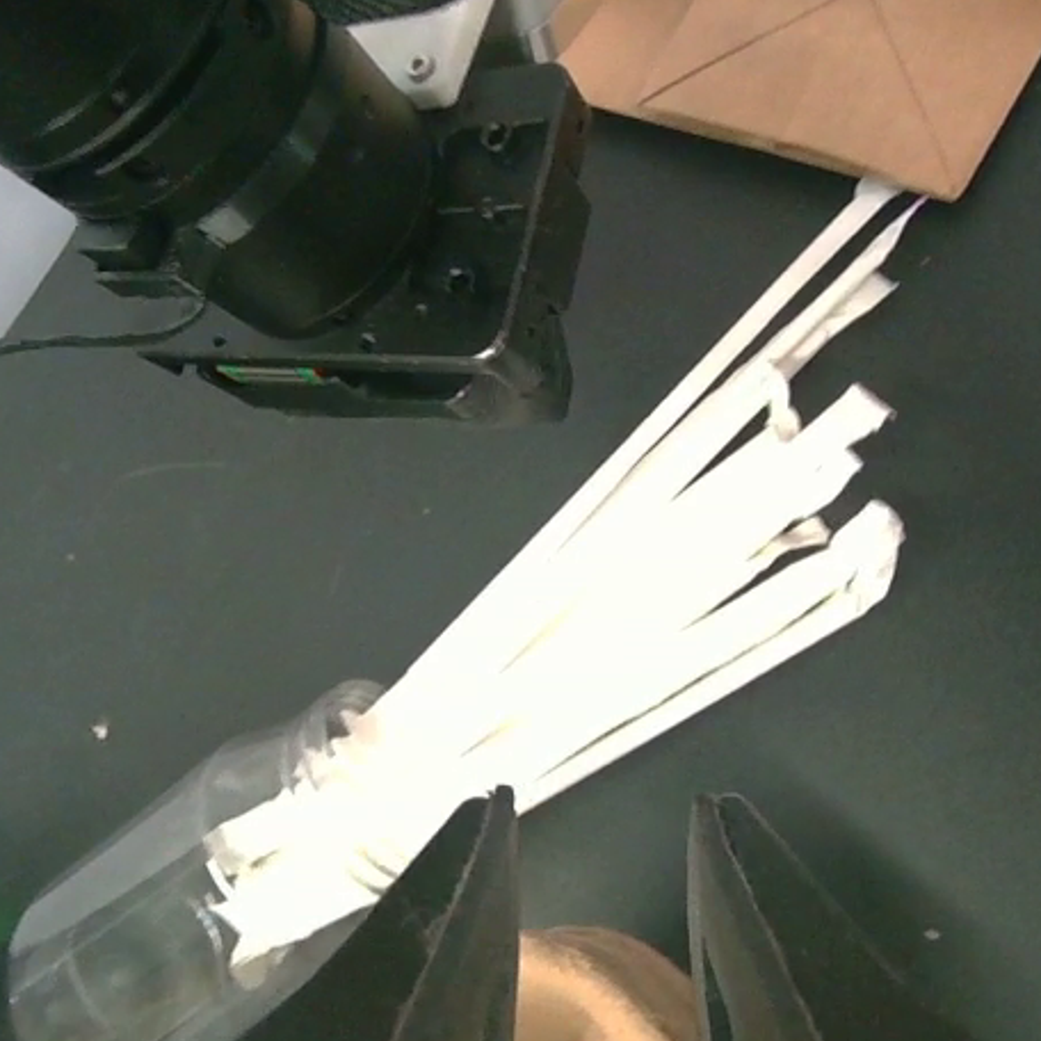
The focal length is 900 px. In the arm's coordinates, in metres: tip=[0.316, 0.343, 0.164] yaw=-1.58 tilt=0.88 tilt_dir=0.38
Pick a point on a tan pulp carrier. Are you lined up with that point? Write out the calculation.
Tan pulp carrier: pixel (599, 1007)
Where the gripper would land, going straight down: (852, 848)
Gap right in the picture ≈ -0.039 m
Gap up in the picture ≈ -0.029 m
Picture right, in the arm's axes = (cos(yaw), sin(yaw)) = (cos(-1.58), sin(-1.58)) = (-0.009, -1.000)
Picture up, in the arm's axes = (-sin(yaw), cos(yaw)) = (1.000, -0.009)
Move = gap right × picture right + gap up × picture up = -0.039 × (-0.009, -1.000) + (-0.029) × (1.000, -0.009) = (-0.029, 0.039) m
New position = tip + move = (0.316, 0.343) + (-0.029, 0.039) = (0.287, 0.382) m
Distance to move = √((-0.029)² + 0.039²) = 0.049 m
Lined up (within 0.02 m)? 0.049 ≥ 0.02, so no
